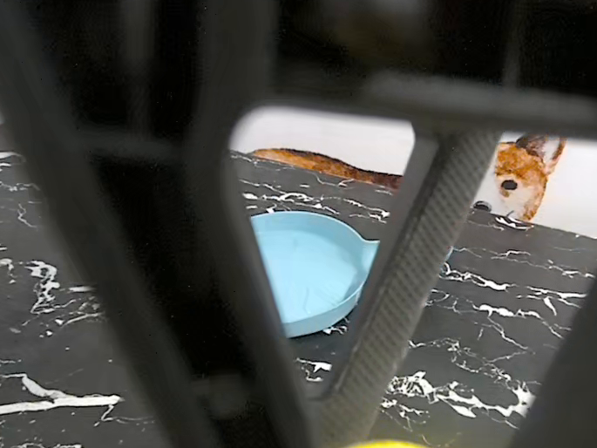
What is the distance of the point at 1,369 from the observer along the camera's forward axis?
1.411ft

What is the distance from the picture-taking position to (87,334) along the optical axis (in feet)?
1.497

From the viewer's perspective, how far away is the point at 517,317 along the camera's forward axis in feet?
1.561

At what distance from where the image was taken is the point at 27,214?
1.899ft

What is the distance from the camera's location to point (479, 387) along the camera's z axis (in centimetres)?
41.4

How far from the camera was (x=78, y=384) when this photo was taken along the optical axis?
418mm

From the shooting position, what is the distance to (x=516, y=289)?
1.665 feet
